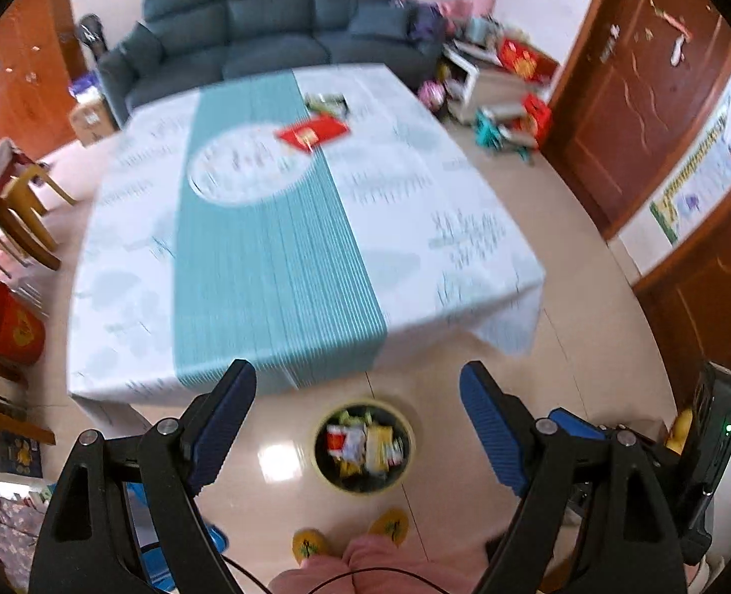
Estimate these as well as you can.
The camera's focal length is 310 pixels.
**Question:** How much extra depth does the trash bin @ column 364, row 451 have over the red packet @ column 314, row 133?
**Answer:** Relative to the red packet @ column 314, row 133, the trash bin @ column 364, row 451 is further back by 248 mm.

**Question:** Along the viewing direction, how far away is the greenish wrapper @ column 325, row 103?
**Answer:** The greenish wrapper @ column 325, row 103 appears at a camera distance of 478 mm.

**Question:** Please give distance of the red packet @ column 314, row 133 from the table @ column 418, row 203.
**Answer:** The distance from the red packet @ column 314, row 133 to the table @ column 418, row 203 is 212 mm.

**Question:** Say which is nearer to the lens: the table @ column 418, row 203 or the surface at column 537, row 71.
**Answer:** Looking at the table @ column 418, row 203 and the surface at column 537, row 71, what sits nearer the lens is the table @ column 418, row 203.

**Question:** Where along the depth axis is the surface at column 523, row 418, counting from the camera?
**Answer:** The surface at column 523, row 418 sits 79 mm from the camera.

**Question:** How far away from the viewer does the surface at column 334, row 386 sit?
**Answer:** The camera's distance to the surface at column 334, row 386 comes out to 911 mm.

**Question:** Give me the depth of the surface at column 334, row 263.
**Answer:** The camera is separated from the surface at column 334, row 263 by 345 mm.

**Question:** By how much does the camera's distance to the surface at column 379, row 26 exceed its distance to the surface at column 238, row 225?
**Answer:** Relative to the camera, the surface at column 379, row 26 is deeper than the surface at column 238, row 225 by 954 mm.

